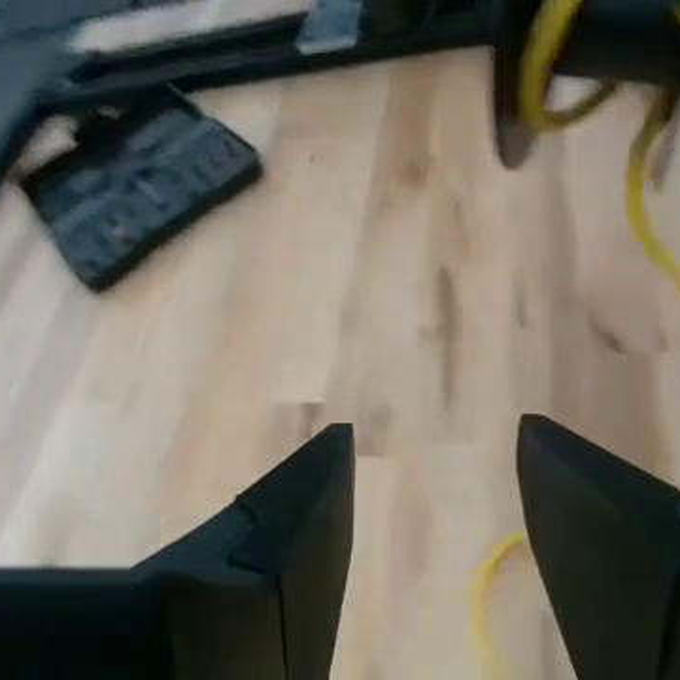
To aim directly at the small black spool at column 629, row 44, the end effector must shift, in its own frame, up.
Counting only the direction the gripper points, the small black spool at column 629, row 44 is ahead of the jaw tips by 1.3 in.
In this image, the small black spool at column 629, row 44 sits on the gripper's right.
